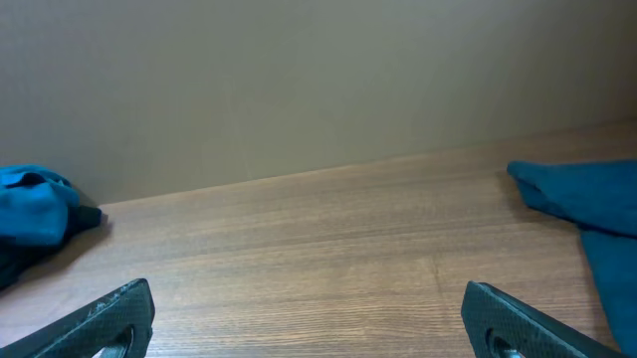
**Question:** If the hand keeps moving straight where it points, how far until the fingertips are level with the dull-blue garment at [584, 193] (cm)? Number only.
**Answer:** 23.2

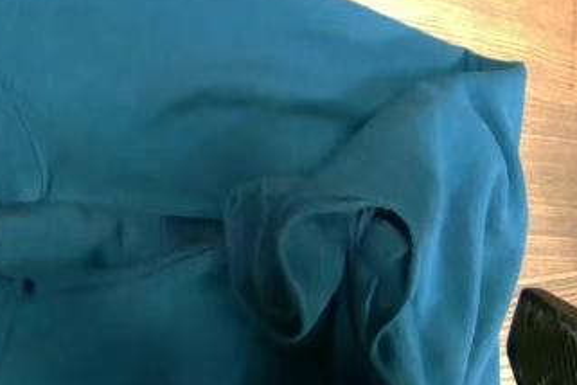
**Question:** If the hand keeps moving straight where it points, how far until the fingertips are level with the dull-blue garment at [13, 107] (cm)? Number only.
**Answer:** 11.0

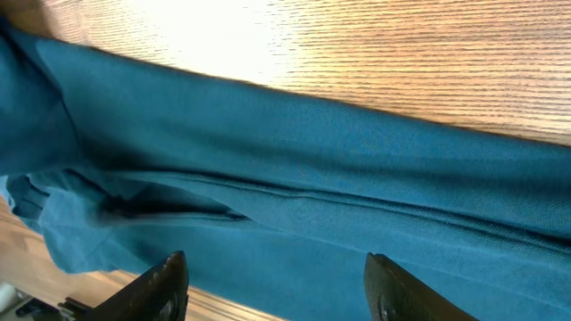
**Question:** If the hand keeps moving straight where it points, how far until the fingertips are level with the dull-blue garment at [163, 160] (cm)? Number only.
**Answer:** 16.9

